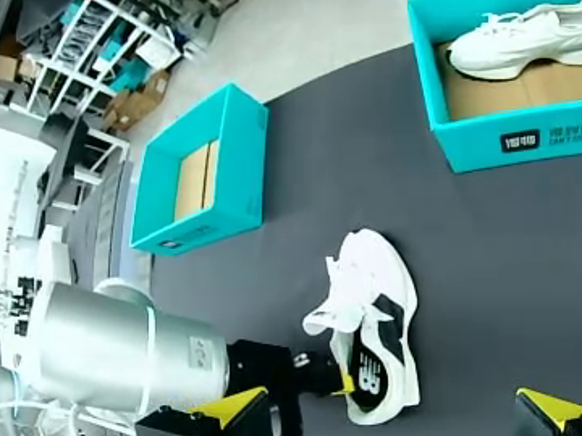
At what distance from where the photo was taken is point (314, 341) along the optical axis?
1.874 ft

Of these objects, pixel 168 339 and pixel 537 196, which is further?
pixel 537 196

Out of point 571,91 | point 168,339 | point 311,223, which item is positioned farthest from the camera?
point 311,223

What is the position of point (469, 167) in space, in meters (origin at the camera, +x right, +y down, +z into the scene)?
(0.265, -0.086, 0.464)

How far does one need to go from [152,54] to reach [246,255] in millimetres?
3397

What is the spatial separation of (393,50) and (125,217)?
126.2 centimetres

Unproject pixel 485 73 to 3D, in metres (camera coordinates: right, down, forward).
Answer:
(0.304, -0.261, 0.472)

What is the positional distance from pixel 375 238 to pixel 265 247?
266 millimetres

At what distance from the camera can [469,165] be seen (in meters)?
0.457

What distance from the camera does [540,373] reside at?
330 millimetres

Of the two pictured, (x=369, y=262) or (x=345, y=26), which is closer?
(x=369, y=262)

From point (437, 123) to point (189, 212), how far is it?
0.689 m

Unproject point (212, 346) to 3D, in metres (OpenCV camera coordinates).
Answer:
(-0.076, 0.111, 0.289)

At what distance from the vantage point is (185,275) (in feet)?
2.839

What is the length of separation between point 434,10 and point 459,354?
58.5 cm

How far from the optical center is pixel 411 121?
564mm

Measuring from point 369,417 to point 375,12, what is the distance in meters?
2.188

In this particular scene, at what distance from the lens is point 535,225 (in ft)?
1.283

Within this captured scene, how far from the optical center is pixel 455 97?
0.519m

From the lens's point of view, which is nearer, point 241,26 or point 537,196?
point 537,196

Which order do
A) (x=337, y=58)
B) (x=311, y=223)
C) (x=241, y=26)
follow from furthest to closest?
(x=241, y=26) > (x=337, y=58) > (x=311, y=223)

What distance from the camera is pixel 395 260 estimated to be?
48.4cm

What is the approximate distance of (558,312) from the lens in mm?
339
